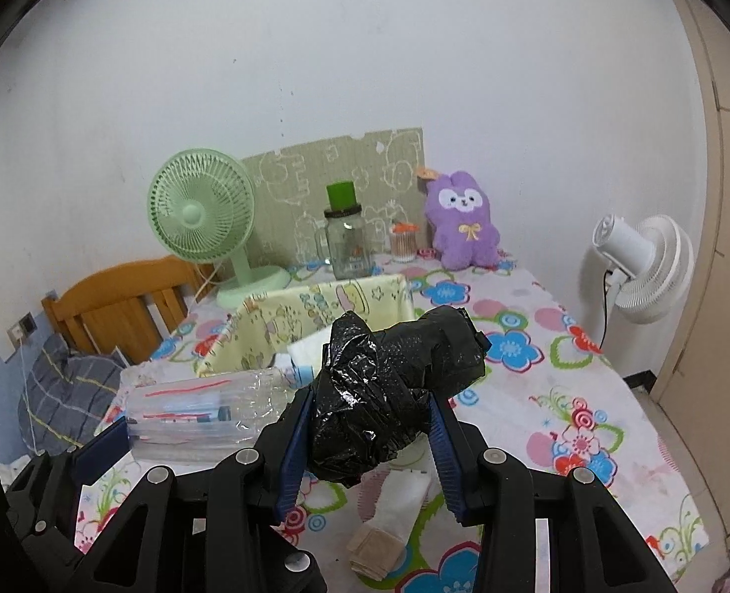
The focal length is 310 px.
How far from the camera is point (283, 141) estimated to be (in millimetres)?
606

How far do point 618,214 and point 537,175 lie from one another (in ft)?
1.011

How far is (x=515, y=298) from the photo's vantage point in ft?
1.475

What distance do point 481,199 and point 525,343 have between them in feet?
1.121

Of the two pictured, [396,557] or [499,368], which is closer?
[396,557]

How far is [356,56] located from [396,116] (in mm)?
169

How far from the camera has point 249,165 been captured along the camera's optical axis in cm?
62.8

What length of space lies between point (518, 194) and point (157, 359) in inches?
33.04

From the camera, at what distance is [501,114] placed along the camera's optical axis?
1.829 ft

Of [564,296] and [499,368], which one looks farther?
[564,296]

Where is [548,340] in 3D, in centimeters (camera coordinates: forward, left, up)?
(34.5, -23.9, -5.3)

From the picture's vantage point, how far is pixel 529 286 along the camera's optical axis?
47.6 cm

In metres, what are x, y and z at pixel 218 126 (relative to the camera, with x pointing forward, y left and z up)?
(0.578, 0.341, 0.404)

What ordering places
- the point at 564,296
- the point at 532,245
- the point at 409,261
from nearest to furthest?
1. the point at 409,261
2. the point at 532,245
3. the point at 564,296

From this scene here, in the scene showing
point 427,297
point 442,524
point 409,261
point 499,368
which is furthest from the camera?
point 409,261

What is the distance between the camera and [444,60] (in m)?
0.508

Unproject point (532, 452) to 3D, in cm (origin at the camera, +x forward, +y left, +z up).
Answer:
(21.6, -14.8, -13.5)

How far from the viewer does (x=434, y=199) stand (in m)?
0.593

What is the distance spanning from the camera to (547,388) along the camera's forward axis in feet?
0.907

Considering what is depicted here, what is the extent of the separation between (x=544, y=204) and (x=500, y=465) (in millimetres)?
762

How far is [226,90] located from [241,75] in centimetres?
5.0

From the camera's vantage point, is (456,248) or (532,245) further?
(532,245)

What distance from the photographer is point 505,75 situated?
0.510m
